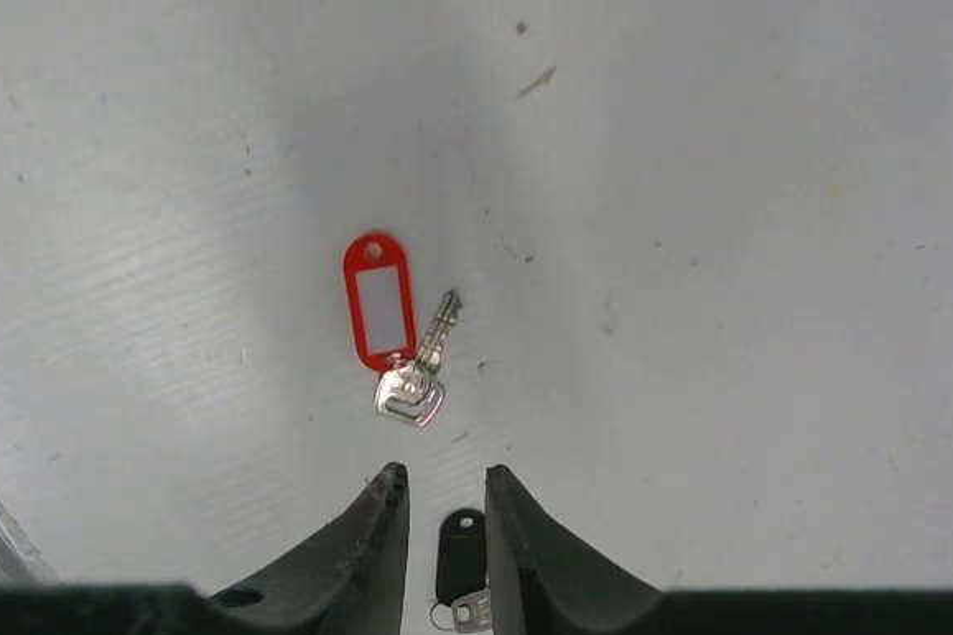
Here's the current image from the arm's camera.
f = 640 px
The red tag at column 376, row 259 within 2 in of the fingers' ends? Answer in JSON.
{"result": false}
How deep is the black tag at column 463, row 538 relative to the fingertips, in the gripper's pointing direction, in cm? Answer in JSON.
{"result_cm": 4}
